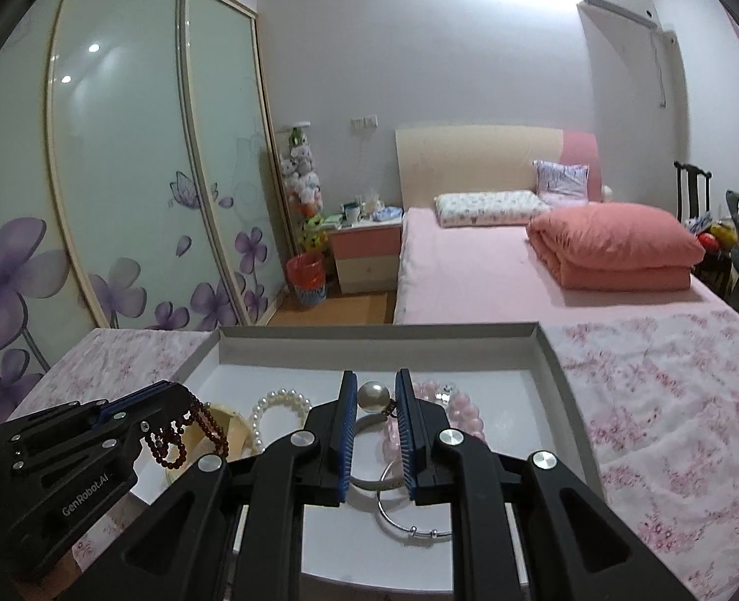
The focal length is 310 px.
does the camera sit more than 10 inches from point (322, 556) No
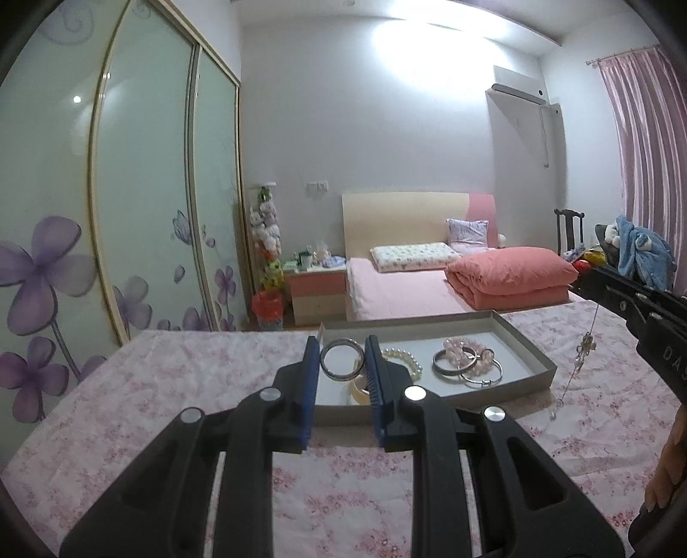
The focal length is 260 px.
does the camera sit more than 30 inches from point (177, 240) Yes
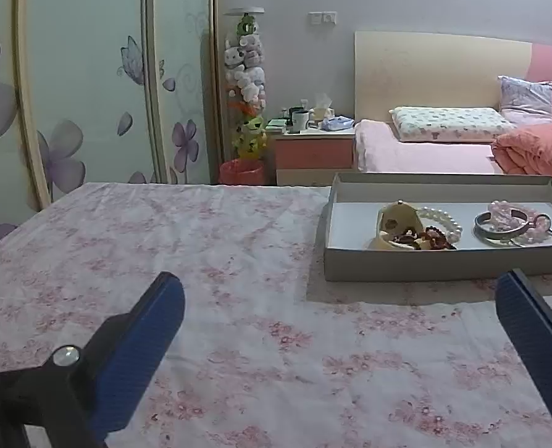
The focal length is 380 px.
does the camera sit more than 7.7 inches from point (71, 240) Yes
